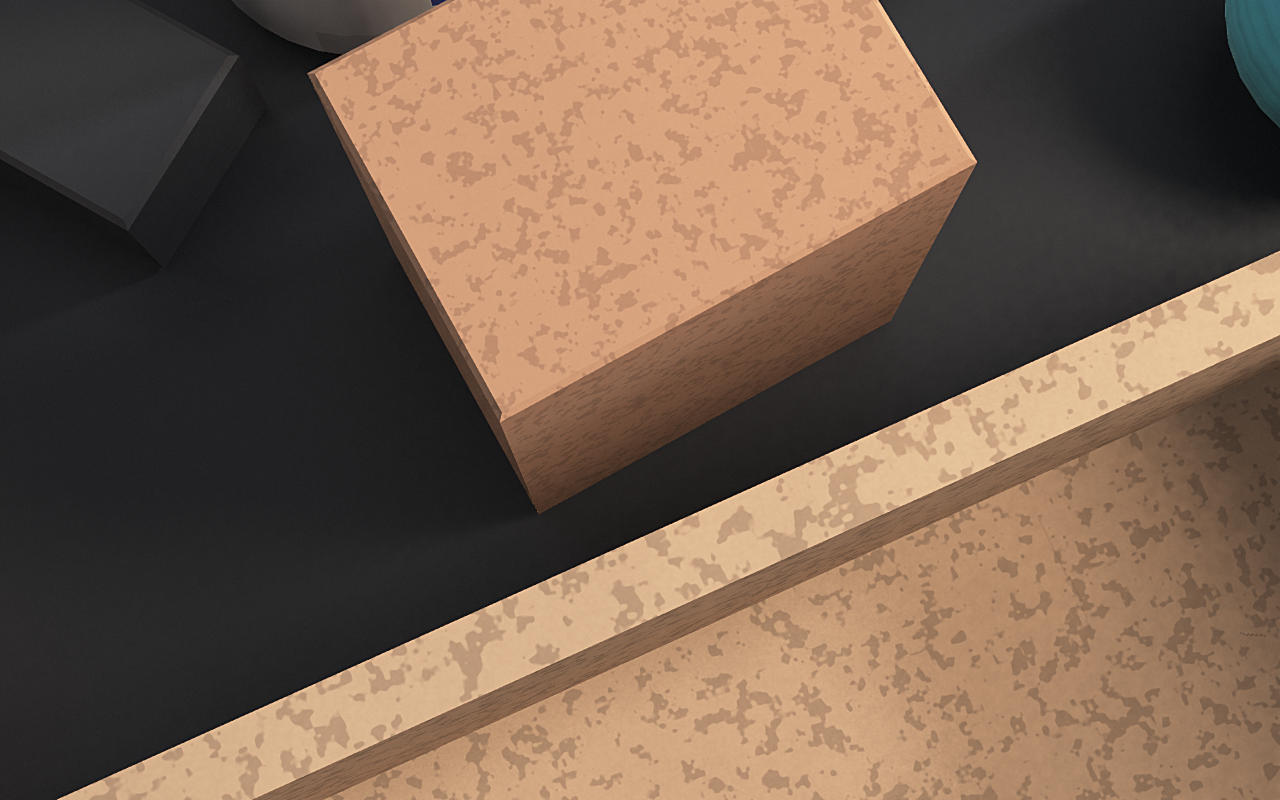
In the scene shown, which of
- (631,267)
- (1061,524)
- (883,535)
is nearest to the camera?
(631,267)

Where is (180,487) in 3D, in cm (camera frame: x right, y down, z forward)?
(-7.7, 1.5, 33.5)

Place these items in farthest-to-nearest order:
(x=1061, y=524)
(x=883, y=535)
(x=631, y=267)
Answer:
(x=1061, y=524) → (x=883, y=535) → (x=631, y=267)

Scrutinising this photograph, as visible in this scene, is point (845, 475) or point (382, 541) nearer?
point (845, 475)

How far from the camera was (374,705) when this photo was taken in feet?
0.83

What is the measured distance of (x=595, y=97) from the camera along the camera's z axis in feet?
0.82

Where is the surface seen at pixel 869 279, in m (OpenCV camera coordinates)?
(0.033, -0.017, 0.289)

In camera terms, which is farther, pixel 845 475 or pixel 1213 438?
pixel 1213 438

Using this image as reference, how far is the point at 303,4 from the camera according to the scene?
0.32 meters

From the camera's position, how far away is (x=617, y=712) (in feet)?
1.06

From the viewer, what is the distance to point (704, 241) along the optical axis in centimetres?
24.8

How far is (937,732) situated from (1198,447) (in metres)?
0.07

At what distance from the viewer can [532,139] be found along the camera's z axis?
0.25m

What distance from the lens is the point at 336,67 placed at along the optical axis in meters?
0.25

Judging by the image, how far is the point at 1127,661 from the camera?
32.6 cm

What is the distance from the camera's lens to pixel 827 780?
32.3 centimetres

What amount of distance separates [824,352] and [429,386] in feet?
0.22

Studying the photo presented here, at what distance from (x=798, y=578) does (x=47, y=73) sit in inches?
5.69

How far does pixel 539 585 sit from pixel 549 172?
0.05 m

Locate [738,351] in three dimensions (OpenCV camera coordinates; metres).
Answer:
(0.014, -0.007, 0.287)

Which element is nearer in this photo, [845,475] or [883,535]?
[845,475]

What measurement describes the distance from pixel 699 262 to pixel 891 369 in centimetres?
9.8

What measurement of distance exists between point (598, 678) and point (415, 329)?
6.7 centimetres
